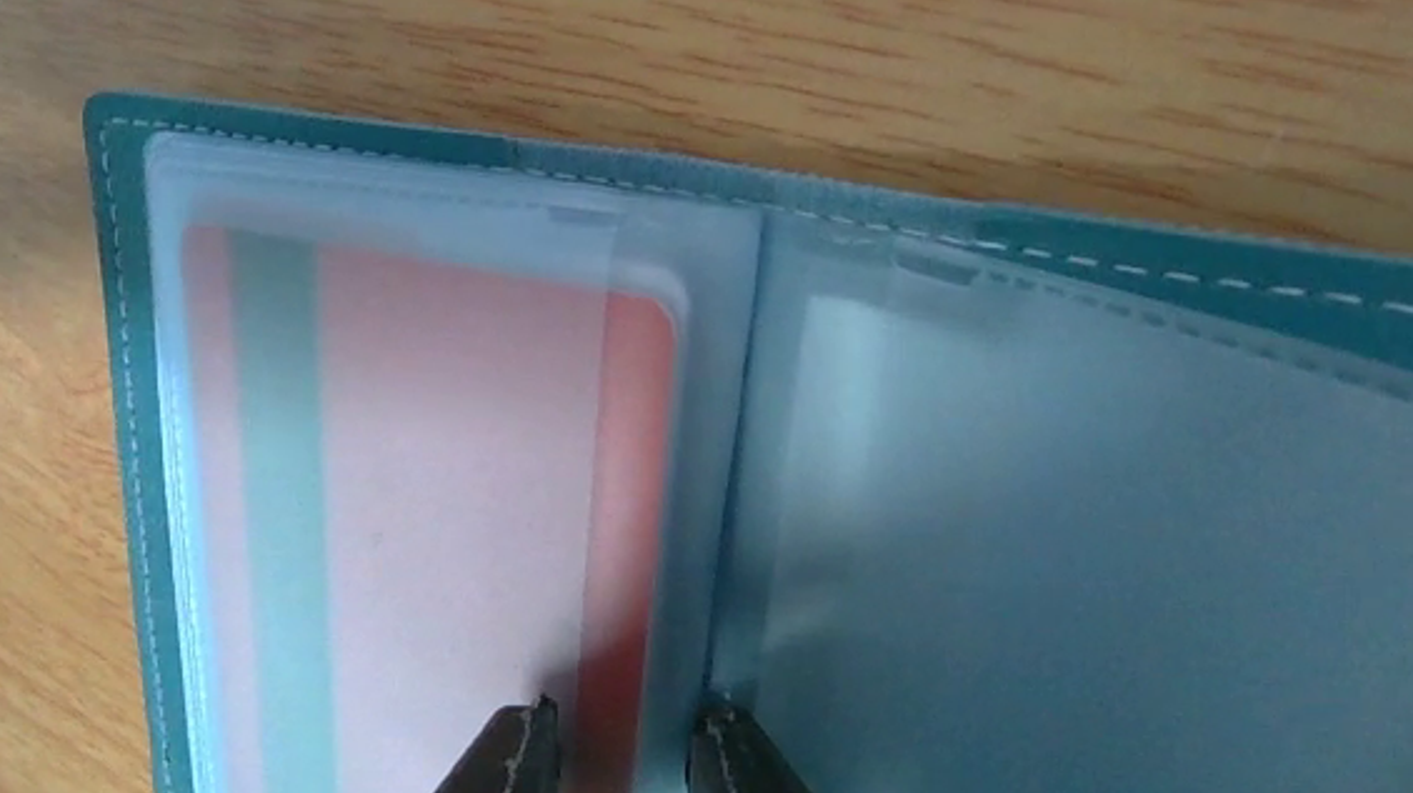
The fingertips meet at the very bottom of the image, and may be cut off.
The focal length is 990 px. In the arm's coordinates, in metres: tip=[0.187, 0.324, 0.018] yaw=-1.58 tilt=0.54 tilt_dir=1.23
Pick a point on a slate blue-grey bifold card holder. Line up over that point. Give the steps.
Slate blue-grey bifold card holder: pixel (1026, 504)
Going straight down, the gripper lands at: (621, 759)
Gap right in the picture ≈ 0.033 m
Gap up in the picture ≈ 0.031 m
Picture right, in the arm's axes = (cos(yaw), sin(yaw)) = (cos(-1.58), sin(-1.58)) = (-0.009, -1.000)
Picture up, in the arm's axes = (-sin(yaw), cos(yaw)) = (1.000, -0.009)
Move = gap right · picture right + gap up · picture up = 0.033 · (-0.009, -1.000) + 0.031 · (1.000, -0.009) = (0.031, -0.033) m
Target = tip + move = (0.187, 0.324) + (0.031, -0.033) = (0.218, 0.291) m
Distance to move = √(0.031² + (-0.033)²) = 0.045 m
Already lined up (within 0.02 m)? 0.045 ≥ 0.02, so no
